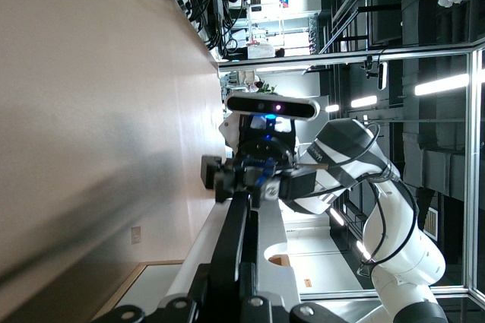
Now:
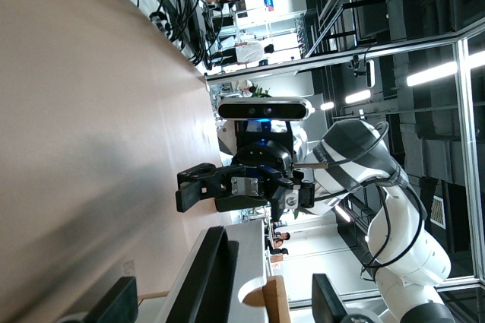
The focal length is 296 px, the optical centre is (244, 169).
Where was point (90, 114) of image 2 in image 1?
[113, 76]
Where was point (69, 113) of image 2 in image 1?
[95, 71]
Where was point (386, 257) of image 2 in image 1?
[382, 254]
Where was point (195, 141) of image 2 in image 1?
[204, 125]
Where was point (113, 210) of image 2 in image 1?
[127, 175]
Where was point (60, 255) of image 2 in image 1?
[77, 208]
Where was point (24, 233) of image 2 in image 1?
[47, 179]
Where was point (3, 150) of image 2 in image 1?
[34, 94]
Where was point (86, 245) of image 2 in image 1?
[100, 203]
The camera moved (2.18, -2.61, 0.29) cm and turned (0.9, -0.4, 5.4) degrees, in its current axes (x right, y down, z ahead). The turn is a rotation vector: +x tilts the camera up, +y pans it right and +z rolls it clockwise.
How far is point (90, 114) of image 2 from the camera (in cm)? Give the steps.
In image 1: (113, 76)
Lens distortion: small
Corrected for the turn = (113, 76) rotated by (-0.9, 0.4, -5.4) degrees = (108, 94)
Parallax in y = 94 − 114 = -20 px
Pixels from centre = 94 − 169 = -75 px
Depth = (focal length × move down − pixels from centre × move ahead) / parallax = (296 × (-2.61) − (-75) × 0.29) / (-20) = (-772.56 − (-21.75)) / (-20) = -750.81 / (-20) = 37.5 cm
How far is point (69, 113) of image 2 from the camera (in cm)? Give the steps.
In image 1: (95, 71)
Lens distortion: small
Corrected for the turn = (95, 71) rotated by (-0.9, 0.4, -5.4) degrees = (90, 91)
Parallax in y = 91 − 113 = -22 px
Pixels from centre = 91 − 169 = -78 px
Depth = (focal length × move down − pixels from centre × move ahead) / parallax = (296 × (-2.61) − (-78) × 0.29) / (-22) = (-772.56 − (-22.62)) / (-22) = -749.94 / (-22) = 34.1 cm
